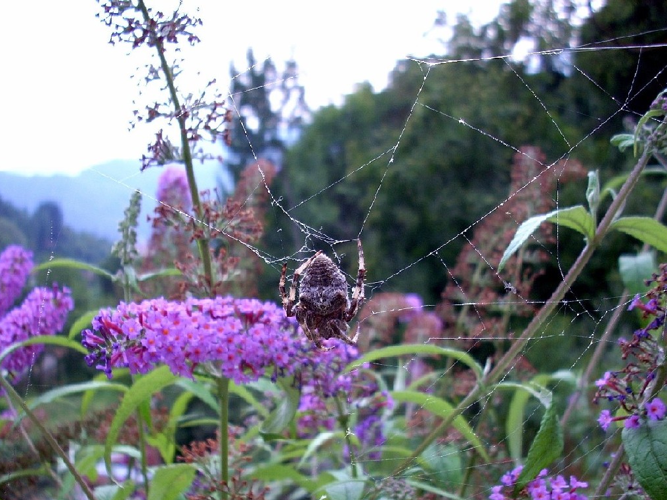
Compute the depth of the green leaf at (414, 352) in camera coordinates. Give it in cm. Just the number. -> 31.9
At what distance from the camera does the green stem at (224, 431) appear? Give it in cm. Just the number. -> 28.8
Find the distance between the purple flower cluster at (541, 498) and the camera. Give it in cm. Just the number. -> 25.9
